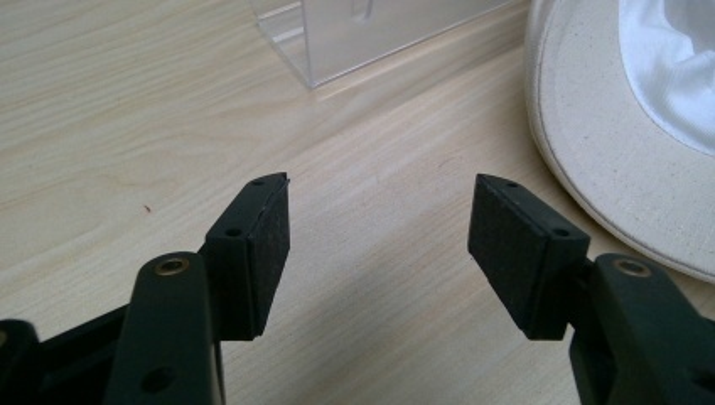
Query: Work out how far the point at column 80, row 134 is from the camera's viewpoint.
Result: 6.4 inches
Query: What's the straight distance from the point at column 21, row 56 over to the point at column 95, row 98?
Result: 2.2 inches
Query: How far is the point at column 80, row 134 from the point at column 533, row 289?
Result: 7.5 inches
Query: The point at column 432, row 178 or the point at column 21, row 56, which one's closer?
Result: the point at column 432, row 178
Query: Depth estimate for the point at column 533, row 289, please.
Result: 3.0 inches
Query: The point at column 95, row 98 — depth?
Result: 6.9 inches
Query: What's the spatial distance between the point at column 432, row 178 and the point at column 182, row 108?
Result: 4.8 inches
